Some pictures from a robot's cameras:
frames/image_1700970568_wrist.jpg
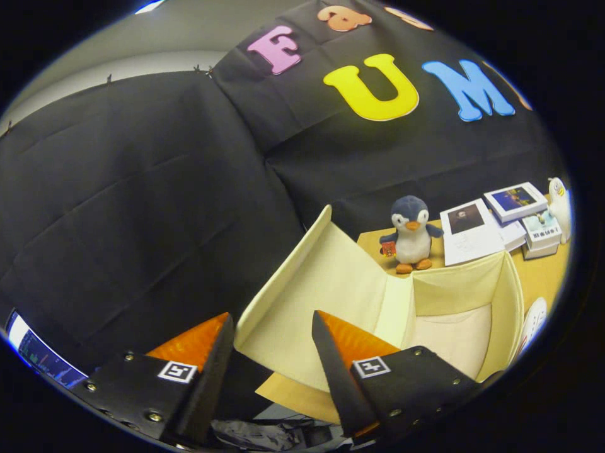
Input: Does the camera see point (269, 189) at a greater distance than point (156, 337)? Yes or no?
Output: yes
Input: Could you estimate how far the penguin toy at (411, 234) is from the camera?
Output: 0.49 m
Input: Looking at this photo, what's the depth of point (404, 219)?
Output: 0.48 m
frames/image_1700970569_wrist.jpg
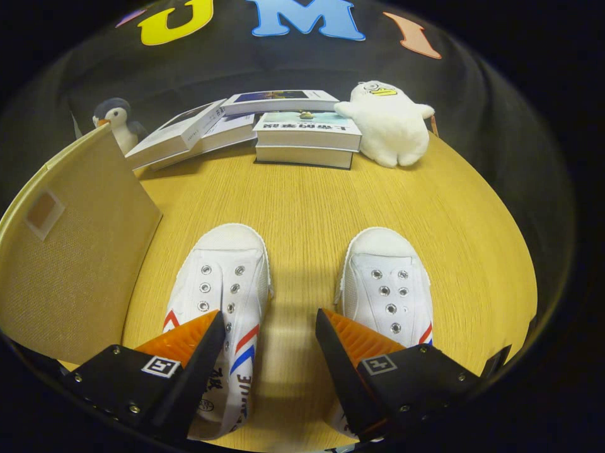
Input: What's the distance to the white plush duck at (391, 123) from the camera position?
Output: 0.28 m
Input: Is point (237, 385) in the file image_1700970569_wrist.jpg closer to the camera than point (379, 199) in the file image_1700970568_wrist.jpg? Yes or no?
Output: yes
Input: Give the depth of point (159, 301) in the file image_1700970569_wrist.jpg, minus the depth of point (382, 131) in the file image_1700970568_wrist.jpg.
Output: -0.51 m
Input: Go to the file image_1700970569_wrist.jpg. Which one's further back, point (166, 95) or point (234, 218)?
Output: point (166, 95)
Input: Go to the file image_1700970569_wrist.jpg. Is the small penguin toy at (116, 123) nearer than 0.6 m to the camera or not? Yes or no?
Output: yes
